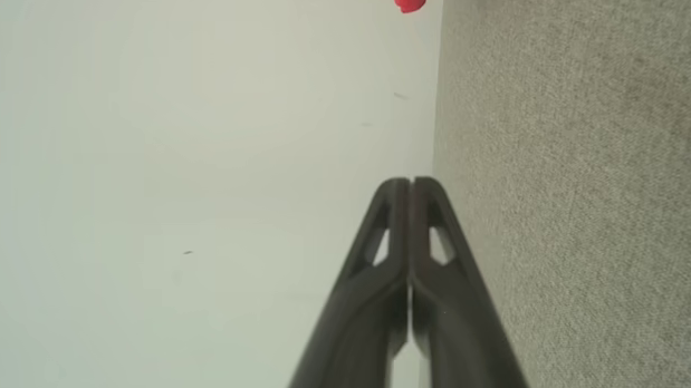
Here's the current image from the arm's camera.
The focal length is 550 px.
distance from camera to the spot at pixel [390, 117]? 56.8 centimetres
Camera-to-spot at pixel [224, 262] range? 65.0 centimetres
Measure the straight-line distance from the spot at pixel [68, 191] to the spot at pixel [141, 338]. 20.5 centimetres
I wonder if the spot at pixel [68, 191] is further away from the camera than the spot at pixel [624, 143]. yes
